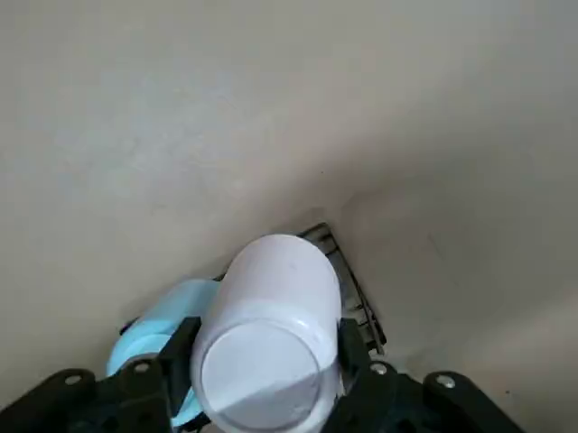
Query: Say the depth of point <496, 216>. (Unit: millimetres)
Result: ~319 millimetres.
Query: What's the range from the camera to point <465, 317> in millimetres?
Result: ~341 millimetres.
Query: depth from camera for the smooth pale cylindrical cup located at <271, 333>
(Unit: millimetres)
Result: ~125 millimetres.
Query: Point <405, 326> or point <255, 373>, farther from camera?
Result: Point <405, 326>.
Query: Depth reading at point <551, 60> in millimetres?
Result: ~292 millimetres.
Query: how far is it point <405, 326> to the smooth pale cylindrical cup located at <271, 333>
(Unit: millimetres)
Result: ~257 millimetres.
